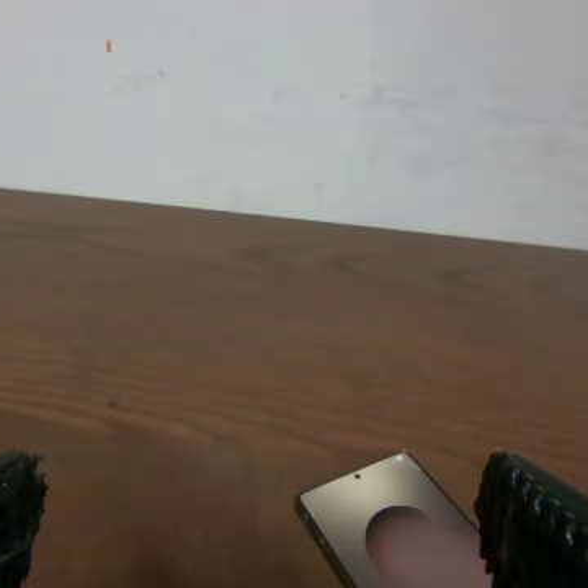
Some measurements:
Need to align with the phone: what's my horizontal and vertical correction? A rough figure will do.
67 millimeters right, then 157 millimeters down.
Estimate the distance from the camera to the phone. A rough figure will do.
271 millimeters.
